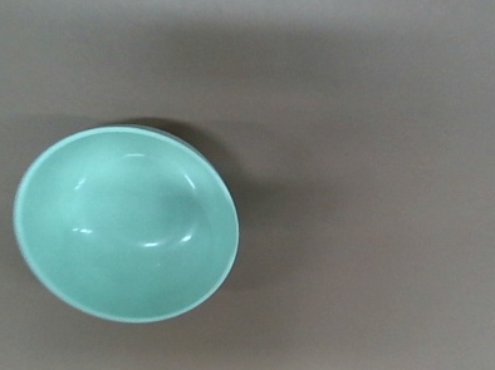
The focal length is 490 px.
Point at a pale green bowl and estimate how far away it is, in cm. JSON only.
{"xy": [127, 221], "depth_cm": 34.8}
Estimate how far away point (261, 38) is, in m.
0.31
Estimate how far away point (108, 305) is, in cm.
33.8
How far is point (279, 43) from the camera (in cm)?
31.0
